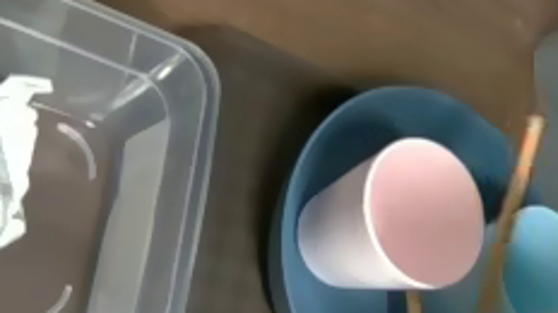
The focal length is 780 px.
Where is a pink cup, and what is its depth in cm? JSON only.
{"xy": [390, 227], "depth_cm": 37.7}
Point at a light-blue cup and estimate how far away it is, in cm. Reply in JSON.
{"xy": [544, 278], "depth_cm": 45.2}
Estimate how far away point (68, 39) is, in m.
0.324
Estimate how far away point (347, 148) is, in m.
0.450
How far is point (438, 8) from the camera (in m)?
0.555
